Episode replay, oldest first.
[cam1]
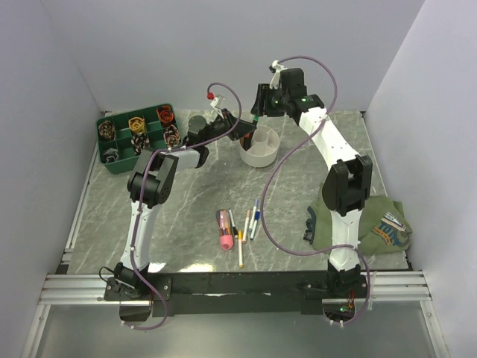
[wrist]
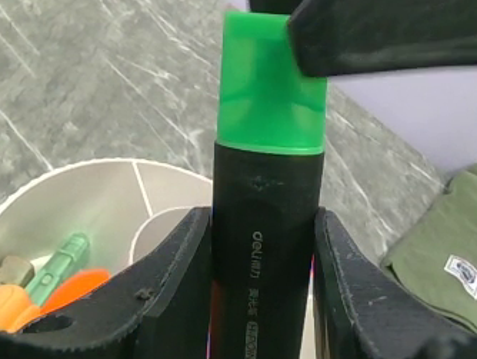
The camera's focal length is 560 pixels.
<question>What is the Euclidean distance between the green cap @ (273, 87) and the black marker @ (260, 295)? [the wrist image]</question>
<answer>4.9 cm</answer>
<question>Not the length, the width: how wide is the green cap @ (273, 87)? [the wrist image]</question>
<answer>2.4 cm</answer>
